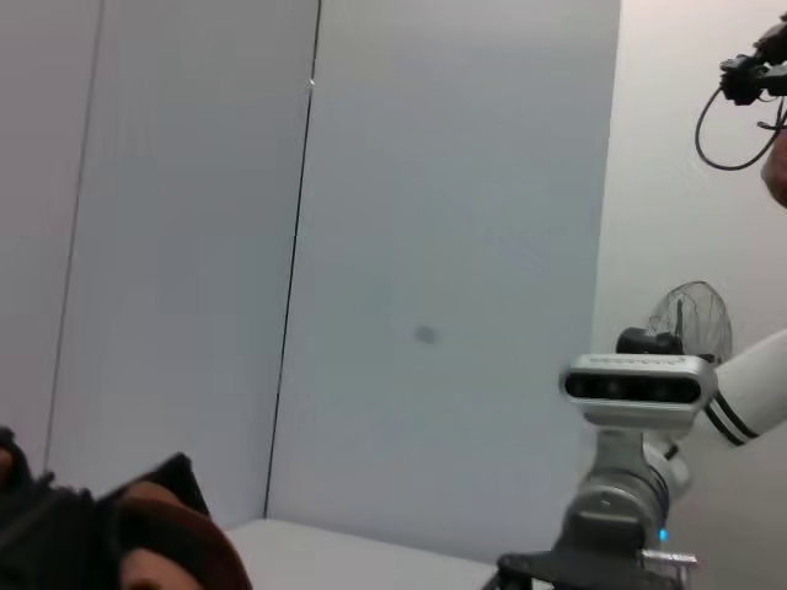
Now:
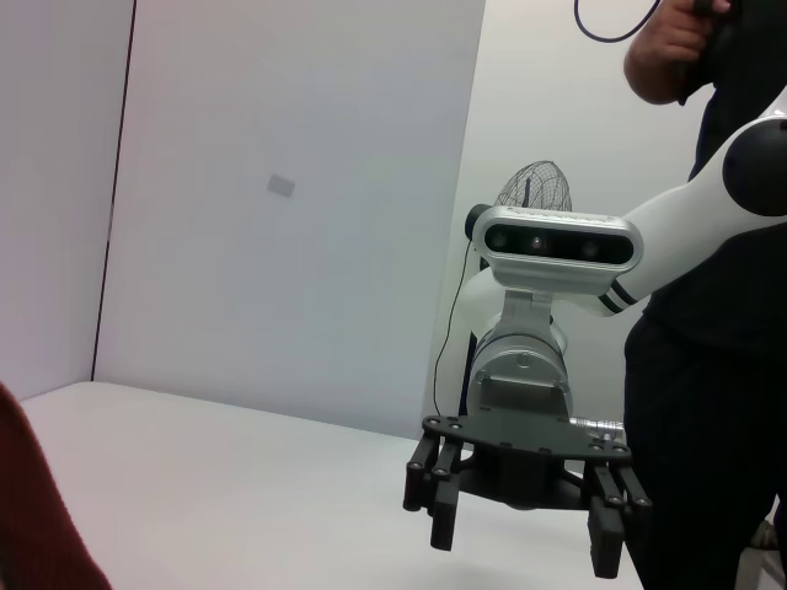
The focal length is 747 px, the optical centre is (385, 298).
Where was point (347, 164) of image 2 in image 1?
[484, 310]
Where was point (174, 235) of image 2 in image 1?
[333, 382]
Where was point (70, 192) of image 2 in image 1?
[249, 351]
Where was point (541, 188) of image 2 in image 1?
[695, 309]
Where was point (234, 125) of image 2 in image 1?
[383, 283]
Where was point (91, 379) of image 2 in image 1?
[264, 516]
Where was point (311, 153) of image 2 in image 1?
[451, 302]
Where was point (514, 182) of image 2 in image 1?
[665, 305]
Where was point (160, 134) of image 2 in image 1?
[321, 295]
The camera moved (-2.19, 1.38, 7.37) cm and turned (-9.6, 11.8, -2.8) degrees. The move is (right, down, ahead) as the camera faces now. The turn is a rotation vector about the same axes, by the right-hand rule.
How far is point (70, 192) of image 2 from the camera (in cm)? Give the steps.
Same point in image 1: (249, 351)
Lens distortion: small
Corrected for the turn = (249, 351) rotated by (9.6, -11.8, 2.8) degrees = (81, 213)
Shift in y = 213 - 192 = 21 px
Pixels from centre = 213 - 298 = -85 px
Depth = (focal length * move down - pixels from centre * move ahead) / shift = (747 * 1.38 - (-85) * 7.37) / 21 = (1030.86 - (-626.45)) / 21 = 1657.31 / 21 = 78.9 cm
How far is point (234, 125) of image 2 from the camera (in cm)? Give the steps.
Same point in image 1: (383, 283)
Lens distortion: small
Corrected for the turn = (383, 283) rotated by (9.6, -11.8, 2.8) degrees = (229, 150)
Shift in y = 150 - 125 = 25 px
Pixels from centre = 150 - 298 = -148 px
Depth = (focal length * move down - pixels from centre * move ahead) / shift = (747 * 1.38 - (-148) * 7.37) / 25 = (1030.86 - (-1090.76)) / 25 = 2121.62 / 25 = 84.9 cm
